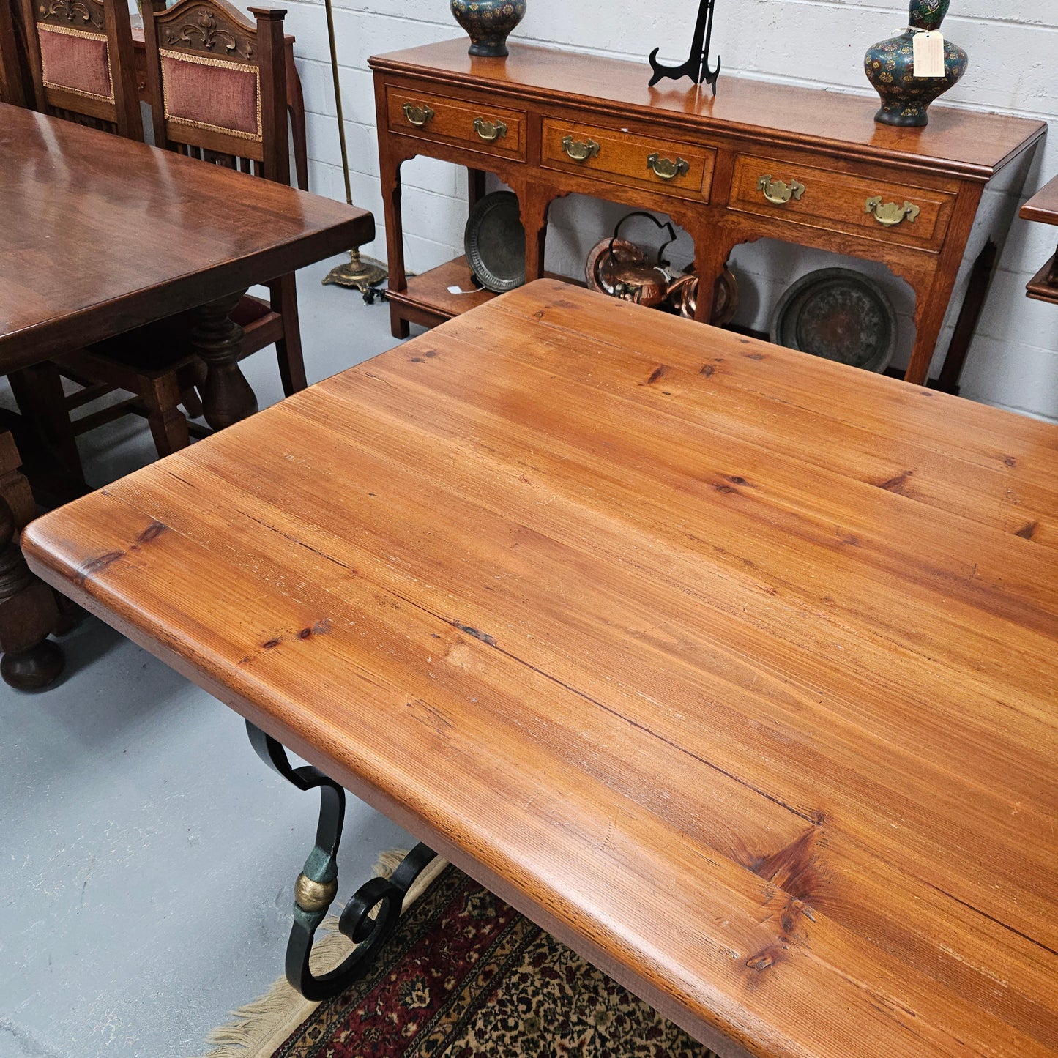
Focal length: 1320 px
The brass charger plate at [837, 318] sits 3.6 metres from the camera.
The depth of the oak sideboard is 3.2 metres.
In camera coordinates, the sideboard drawer at [840, 201] has a depth of 3.0 metres.
From the oak sideboard at [703, 171] to the sideboard drawer at [840, 201] it is 0.4 metres.
The estimated depth of the copper kettle at [630, 266] from the camera is 3.8 metres.
Between the black scrolled iron leg at [327, 886] and the surface at [1012, 727], the lens is nearest to the surface at [1012, 727].
